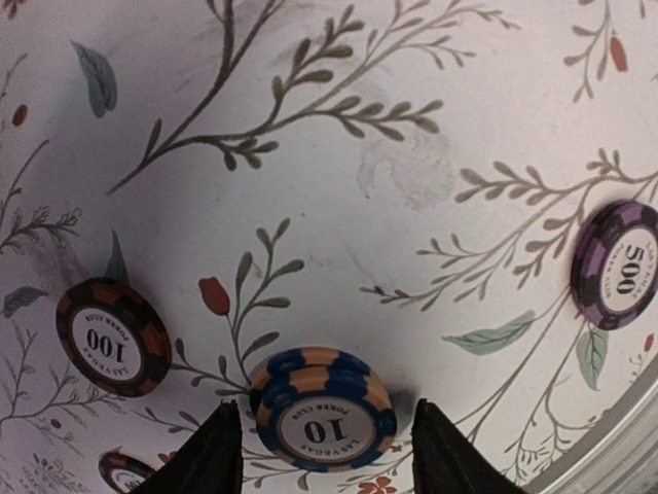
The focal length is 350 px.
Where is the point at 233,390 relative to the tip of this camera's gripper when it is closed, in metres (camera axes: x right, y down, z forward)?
(-0.028, -0.007, 0.004)

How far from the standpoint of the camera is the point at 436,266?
0.277 ft

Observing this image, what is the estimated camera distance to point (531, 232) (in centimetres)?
8.1

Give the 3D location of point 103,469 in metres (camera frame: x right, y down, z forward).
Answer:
(-0.102, 0.105, 0.115)

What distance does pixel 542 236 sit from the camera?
0.081m

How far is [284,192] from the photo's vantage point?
80mm

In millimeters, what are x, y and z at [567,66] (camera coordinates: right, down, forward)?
(62, -45, 68)

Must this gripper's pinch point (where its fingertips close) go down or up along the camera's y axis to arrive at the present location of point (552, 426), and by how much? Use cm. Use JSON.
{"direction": "down", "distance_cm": 1.9}

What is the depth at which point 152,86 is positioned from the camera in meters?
0.073

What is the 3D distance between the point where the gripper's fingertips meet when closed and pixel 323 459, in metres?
0.015

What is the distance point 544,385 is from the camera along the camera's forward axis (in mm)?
96

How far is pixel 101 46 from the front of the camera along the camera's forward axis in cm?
6.9

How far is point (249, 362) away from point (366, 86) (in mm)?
78

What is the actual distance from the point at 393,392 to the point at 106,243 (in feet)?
0.306

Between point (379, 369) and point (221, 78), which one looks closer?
point (221, 78)

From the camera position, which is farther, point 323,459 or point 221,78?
point 323,459

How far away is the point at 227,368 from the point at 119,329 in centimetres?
3.4

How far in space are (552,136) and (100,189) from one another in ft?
0.392

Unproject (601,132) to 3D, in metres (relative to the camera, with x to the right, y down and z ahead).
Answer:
(0.076, -0.030, 0.072)

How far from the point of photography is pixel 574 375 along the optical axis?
0.311ft

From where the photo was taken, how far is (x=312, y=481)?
0.110m

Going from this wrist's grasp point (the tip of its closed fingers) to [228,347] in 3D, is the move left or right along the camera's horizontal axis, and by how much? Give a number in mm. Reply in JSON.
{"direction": "left", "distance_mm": 28}

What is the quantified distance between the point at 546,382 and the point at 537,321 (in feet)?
0.090
